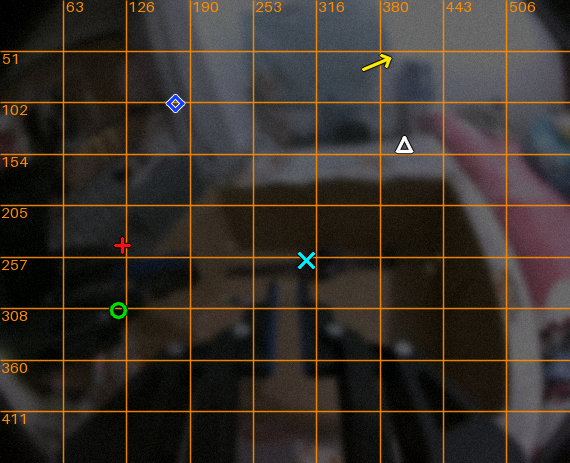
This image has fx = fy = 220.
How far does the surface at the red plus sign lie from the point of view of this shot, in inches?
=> Depth: 53.8 inches.
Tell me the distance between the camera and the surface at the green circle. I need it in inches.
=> Roughly 3.0 inches.
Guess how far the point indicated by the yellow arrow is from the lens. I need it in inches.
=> About 48.4 inches from the camera.
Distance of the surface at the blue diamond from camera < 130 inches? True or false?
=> True.
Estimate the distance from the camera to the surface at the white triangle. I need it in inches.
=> Roughly 19.4 inches.
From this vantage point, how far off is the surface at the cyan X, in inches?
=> Roughly 10.2 inches from the viewpoint.
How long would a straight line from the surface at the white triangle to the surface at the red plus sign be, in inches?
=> They're about 74.7 inches apart.
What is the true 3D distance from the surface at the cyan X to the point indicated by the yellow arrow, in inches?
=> About 76.0 inches apart.
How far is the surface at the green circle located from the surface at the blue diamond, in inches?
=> approx 71.7 inches
